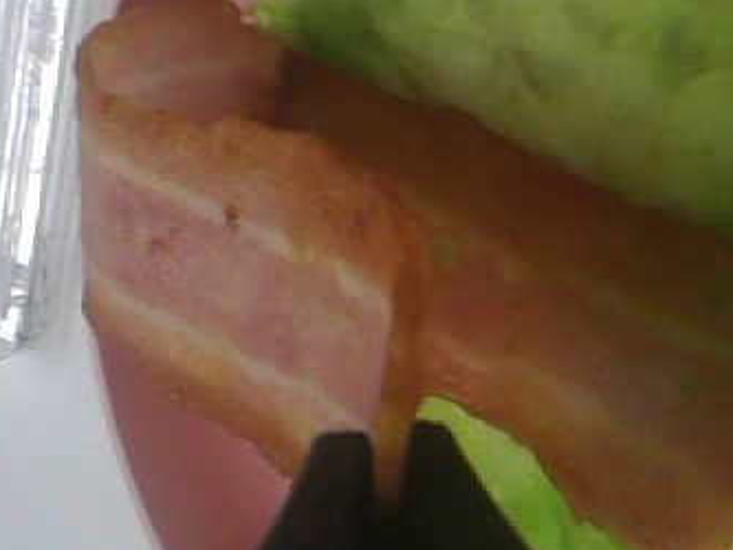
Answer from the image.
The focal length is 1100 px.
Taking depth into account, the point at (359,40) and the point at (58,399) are 154 millimetres apart.
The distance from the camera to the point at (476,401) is 173 millimetres.
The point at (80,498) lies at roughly 291 millimetres from the camera.
